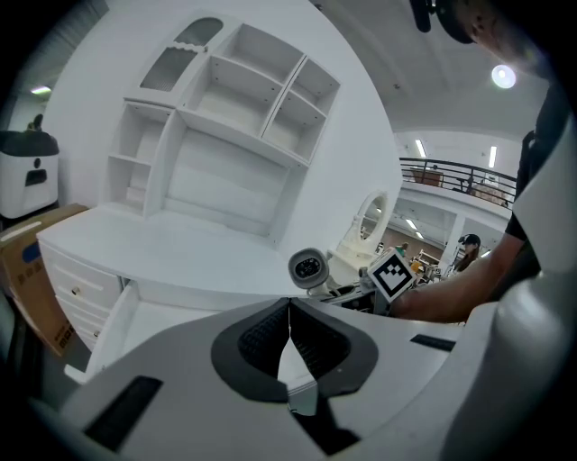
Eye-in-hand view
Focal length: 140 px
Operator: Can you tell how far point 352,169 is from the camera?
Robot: ~1132 mm.
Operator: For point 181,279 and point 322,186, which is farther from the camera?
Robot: Point 322,186.
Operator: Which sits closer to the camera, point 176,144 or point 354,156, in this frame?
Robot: Point 176,144.
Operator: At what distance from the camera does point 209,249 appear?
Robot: ~501 mm.
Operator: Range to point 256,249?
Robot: ~698 mm.
